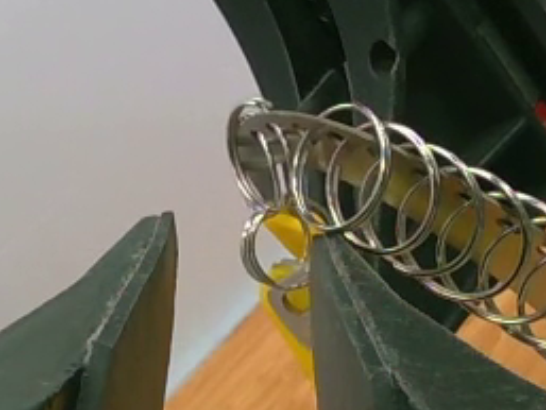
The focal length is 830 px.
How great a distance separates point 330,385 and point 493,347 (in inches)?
25.68

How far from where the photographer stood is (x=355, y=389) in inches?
3.39

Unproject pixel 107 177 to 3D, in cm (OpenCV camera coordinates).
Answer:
(-17.9, -3.1, 89.2)

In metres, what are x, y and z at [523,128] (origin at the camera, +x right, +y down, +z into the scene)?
(0.065, -0.020, 0.218)

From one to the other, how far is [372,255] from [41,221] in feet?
2.451

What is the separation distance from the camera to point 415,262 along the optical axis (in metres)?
0.142

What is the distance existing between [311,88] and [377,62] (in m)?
0.029

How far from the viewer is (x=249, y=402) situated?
0.833 m

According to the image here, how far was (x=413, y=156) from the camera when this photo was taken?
5.36 inches

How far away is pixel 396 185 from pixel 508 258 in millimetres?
22

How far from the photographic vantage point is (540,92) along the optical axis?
0.226 metres

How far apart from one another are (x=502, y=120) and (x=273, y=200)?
0.301 feet

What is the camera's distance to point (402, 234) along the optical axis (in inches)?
5.50

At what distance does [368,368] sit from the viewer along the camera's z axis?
0.276 ft

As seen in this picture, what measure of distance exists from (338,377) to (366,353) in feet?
0.042

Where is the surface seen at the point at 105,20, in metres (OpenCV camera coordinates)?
(-0.183, -0.201, 0.885)

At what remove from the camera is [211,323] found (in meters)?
0.978

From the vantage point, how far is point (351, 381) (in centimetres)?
9.0
